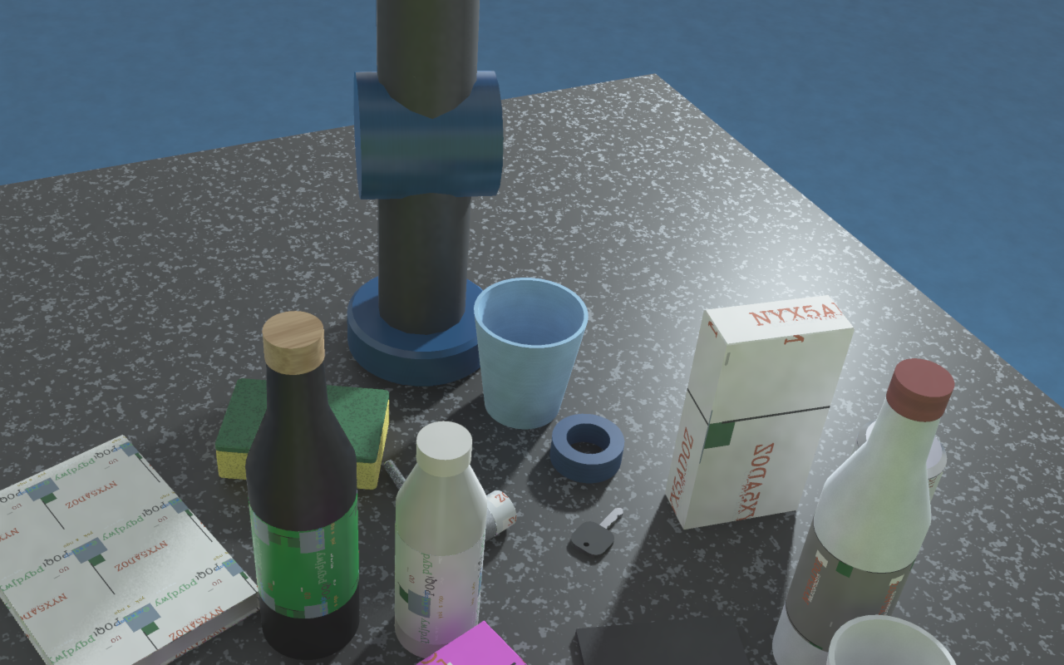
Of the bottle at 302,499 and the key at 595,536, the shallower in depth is the bottle.
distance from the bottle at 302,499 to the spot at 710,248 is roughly 57.3 cm
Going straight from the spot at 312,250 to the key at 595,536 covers 39.7 cm.
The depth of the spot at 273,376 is 59.2 cm.
